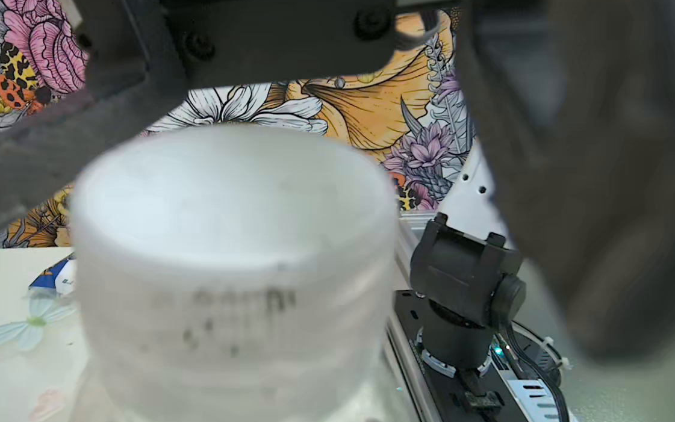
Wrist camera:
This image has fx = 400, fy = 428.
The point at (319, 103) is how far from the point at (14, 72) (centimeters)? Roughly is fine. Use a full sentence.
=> The actual distance between the point at (14, 72) and the point at (319, 103) is close to 47cm.
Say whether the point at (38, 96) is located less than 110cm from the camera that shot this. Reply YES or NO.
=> YES
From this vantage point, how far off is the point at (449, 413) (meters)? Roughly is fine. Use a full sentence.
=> The range from the camera to the point at (449, 413) is 0.40m.
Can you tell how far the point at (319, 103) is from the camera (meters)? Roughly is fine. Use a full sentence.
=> The depth of the point at (319, 103) is 0.64m.
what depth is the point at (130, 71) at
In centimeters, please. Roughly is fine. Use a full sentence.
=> The estimated depth of the point at (130, 71) from the camera is 8cm.
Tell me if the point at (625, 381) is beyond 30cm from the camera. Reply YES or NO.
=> YES
